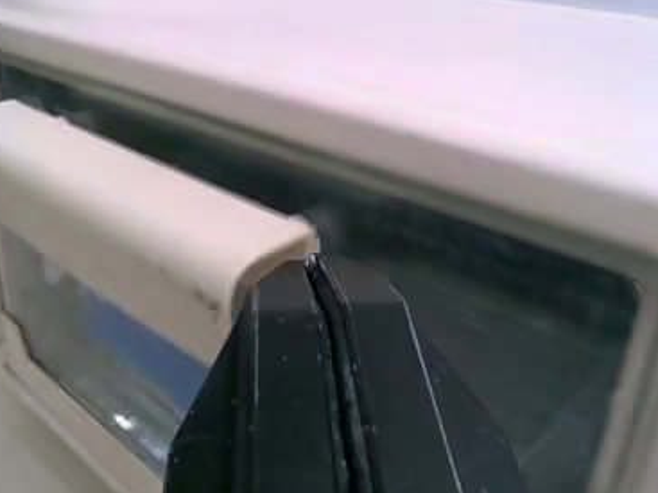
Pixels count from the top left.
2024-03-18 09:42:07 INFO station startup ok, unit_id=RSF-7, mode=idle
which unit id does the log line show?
the unit id in the log is RSF-7.
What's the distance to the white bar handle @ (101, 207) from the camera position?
Depth: 0.146m.
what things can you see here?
there's a pale bar with a rounded end, black gripper fingers, dark glass panels and a white frame around them.
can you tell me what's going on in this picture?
a black gripper is right up at the end of a pale bar that runs across the front of a white-framed appliance or cabinet with dark glass.
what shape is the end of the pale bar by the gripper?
rounded and curved over
